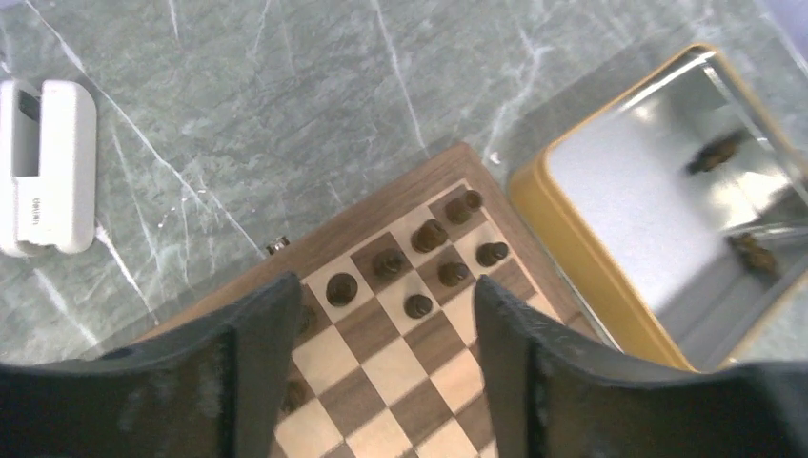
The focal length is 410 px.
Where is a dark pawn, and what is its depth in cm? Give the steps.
Pixel: (340, 290)
Edge pixels: (330, 303), (351, 276)
Size in the image = √((351 − 330)² + (303 − 276)²) = 34 px
True size ≈ 2.1 cm
Depth = focal length × true size / size in the image = 410 × 2.1 / 34 = 25.3 cm
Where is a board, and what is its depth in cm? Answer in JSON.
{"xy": [385, 377], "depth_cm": 25.0}
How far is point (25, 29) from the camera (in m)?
0.270
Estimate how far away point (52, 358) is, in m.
0.240
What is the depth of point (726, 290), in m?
0.332
